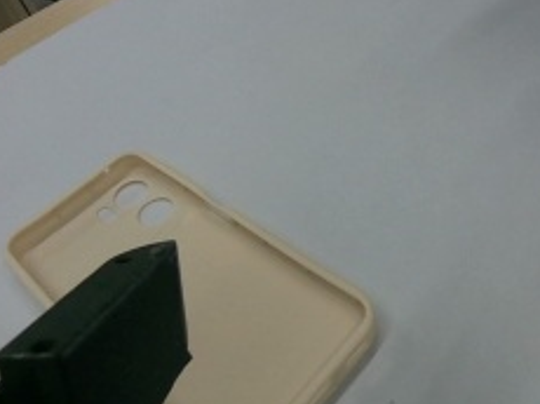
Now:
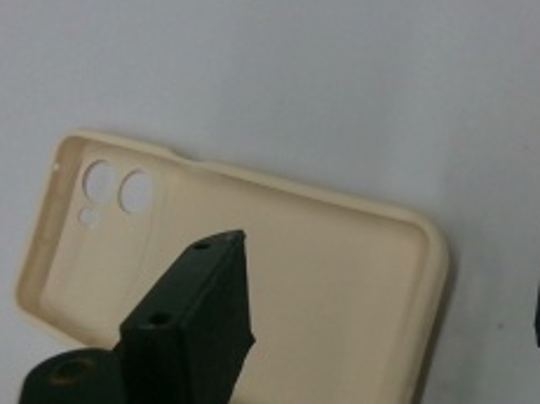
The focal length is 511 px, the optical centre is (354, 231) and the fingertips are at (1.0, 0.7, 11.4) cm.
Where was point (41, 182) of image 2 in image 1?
[83, 176]
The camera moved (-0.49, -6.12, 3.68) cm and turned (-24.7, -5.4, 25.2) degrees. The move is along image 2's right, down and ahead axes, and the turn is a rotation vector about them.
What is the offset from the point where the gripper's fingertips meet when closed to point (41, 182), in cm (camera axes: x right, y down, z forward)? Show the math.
In image 1: (83, 176)
Lens distortion: small
With the camera's turn undone = (83, 176) rotated by (24.7, 5.4, -25.2) degrees = (73, 69)
Disparity in y = 69 - 182 = -113 px
Pixels from centre = 69 - 231 = -162 px
Depth = (focal length · move down - pixels from centre · move ahead) / disparity = (511 · (-6.12) - (-162) · 3.68) / (-113) = (-3127.32 - (-596.16)) / (-113) = -2531.16 / (-113) = 22.4 cm
Right of the camera ≈ -13.9 cm
Down from the camera ≈ -2.2 cm
From the fingertips = (right, down, depth) - fingertips = (-13.9, -2.2, 22.4) - (1.0, 0.7, 11.4) = (-14.9, -2.9, 11.0) cm
If I closed now, would that point be between the fingertips? no
